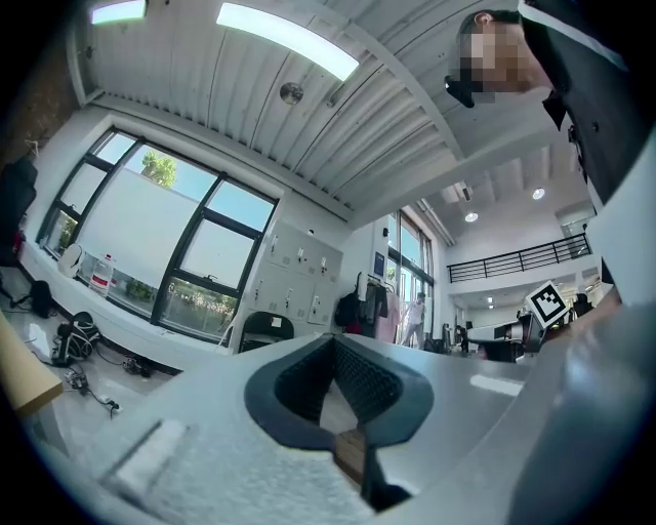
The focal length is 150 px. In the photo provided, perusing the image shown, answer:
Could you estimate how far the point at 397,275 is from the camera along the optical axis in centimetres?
388.3

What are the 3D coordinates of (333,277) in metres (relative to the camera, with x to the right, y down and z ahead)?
(0.040, 0.215, 1.757)

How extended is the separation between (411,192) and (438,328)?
5.255 m

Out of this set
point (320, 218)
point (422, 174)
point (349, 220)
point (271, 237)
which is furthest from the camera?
point (349, 220)

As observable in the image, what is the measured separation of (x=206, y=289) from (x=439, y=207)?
7.228m

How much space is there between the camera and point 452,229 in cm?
592.7

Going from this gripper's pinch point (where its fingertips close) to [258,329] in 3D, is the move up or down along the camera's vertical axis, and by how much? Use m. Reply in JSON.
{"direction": "down", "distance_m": 0.532}

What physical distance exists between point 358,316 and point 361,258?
1055mm

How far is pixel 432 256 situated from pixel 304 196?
5.949 metres

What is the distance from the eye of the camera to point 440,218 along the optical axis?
5521 mm

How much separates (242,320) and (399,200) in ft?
7.490

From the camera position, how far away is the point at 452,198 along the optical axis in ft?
15.171

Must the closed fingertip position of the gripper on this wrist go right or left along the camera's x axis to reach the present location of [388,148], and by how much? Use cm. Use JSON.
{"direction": "right", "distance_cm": 68.7}

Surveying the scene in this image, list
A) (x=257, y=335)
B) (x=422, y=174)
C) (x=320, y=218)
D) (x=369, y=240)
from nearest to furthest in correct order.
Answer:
(x=257, y=335) → (x=422, y=174) → (x=320, y=218) → (x=369, y=240)

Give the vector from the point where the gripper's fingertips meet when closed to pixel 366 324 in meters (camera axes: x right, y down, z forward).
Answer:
(0.518, 0.906, 2.009)

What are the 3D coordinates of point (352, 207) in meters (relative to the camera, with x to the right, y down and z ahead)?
(0.391, -0.909, 2.675)

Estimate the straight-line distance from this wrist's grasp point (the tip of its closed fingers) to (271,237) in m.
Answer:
1.440

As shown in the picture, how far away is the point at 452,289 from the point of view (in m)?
5.630

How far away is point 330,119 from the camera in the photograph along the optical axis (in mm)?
1353

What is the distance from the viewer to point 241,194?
80.61 inches

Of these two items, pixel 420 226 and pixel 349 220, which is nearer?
pixel 349 220

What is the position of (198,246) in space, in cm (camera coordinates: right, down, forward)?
(-162.6, -14.7, 157.6)

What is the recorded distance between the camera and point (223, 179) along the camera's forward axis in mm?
1880

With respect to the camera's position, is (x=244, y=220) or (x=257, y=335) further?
(x=244, y=220)

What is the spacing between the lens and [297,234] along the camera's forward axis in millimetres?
1593

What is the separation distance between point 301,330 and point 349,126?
2.207 meters
